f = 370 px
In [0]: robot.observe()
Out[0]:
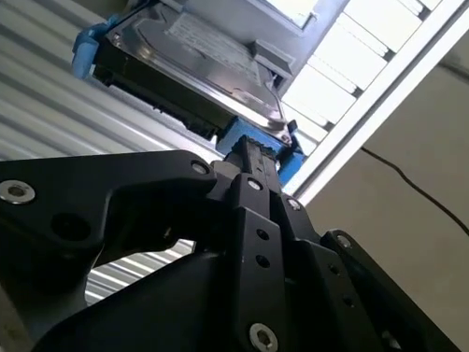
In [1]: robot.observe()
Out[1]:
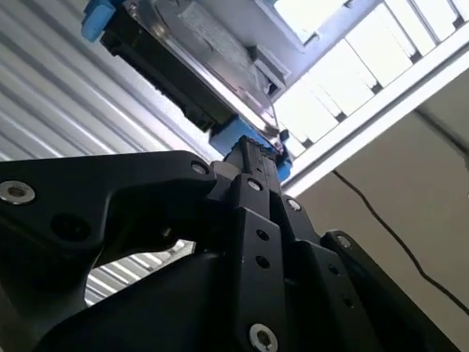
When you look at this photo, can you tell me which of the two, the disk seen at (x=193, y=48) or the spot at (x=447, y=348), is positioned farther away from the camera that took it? disk seen at (x=193, y=48)
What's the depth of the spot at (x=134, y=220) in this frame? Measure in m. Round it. 0.10
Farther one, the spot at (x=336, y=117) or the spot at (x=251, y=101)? spot at (x=336, y=117)
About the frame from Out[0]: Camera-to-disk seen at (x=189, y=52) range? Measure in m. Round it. 0.20
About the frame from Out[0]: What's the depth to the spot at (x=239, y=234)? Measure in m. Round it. 0.09
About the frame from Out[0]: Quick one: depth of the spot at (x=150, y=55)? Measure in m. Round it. 0.17
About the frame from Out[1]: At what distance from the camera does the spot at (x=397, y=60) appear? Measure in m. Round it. 0.31
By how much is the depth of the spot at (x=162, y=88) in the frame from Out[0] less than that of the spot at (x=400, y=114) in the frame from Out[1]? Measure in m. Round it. 0.17
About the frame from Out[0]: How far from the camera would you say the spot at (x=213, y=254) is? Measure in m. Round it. 0.09
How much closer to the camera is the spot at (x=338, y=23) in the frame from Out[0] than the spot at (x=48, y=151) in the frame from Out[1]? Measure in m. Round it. 0.06
